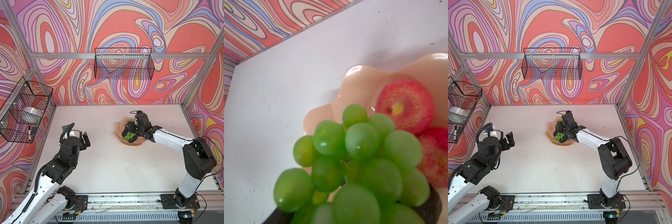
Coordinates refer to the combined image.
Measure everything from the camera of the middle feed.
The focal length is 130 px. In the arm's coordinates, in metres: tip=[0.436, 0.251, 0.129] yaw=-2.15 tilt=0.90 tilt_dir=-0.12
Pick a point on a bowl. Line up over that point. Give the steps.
Bowl: pixel (441, 58)
Spot straight below the gripper: (377, 168)
Gap right in the picture: about 0.088 m
Gap up in the picture: about 0.101 m
Picture right, in the arm's axes = (cos(yaw), sin(yaw)) = (cos(-2.15), sin(-2.15)) = (-0.547, -0.837)
Picture up, in the arm's axes = (-sin(yaw), cos(yaw)) = (0.837, -0.547)
Move = gap right * picture right + gap up * picture up = 0.088 * (-0.547, -0.837) + 0.101 * (0.837, -0.547) = (0.036, -0.129) m
New position = tip + move = (0.436, 0.251) + (0.036, -0.129) = (0.472, 0.122) m
Length of the move = sqrt(0.036^2 + (-0.129)^2) = 0.134 m
Lined up before the move (within 0.02 m)? 0.134 >= 0.02, so no
